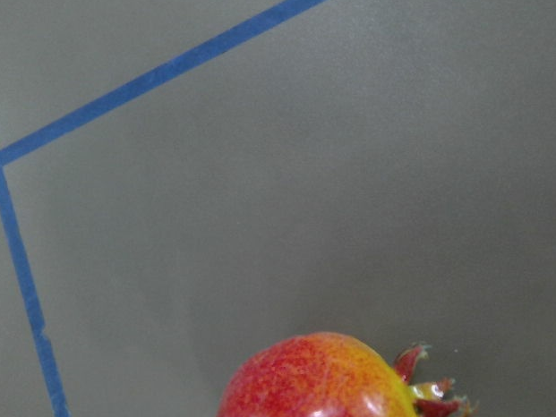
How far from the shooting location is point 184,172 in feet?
0.698

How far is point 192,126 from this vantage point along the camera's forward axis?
0.213m

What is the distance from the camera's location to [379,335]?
0.186 meters

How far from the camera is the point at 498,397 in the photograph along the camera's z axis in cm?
17.3

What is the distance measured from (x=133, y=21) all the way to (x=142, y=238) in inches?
4.64

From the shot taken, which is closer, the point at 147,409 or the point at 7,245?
the point at 147,409

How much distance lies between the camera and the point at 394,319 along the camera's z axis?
0.605 ft

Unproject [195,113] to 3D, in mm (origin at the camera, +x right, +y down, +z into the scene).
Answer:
(-42, -49, 213)

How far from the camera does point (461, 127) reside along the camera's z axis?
182mm

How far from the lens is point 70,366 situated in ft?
0.732

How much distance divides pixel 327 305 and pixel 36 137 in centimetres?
18.7

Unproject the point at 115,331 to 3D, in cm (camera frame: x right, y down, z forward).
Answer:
(-8.6, 6.5, 21.8)

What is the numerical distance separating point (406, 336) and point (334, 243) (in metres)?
0.052

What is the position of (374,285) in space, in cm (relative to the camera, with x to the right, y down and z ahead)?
(4.4, 3.5, 18.7)

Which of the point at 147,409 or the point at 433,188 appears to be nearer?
the point at 433,188

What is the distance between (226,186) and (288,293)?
0.200 ft

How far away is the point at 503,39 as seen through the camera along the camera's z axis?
0.180m

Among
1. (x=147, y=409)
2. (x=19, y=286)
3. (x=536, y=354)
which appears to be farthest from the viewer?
(x=19, y=286)

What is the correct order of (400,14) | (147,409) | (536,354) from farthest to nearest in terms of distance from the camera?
(147,409) > (400,14) > (536,354)

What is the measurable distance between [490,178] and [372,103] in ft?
0.201

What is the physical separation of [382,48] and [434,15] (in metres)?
0.027

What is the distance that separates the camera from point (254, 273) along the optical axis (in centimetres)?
20.1
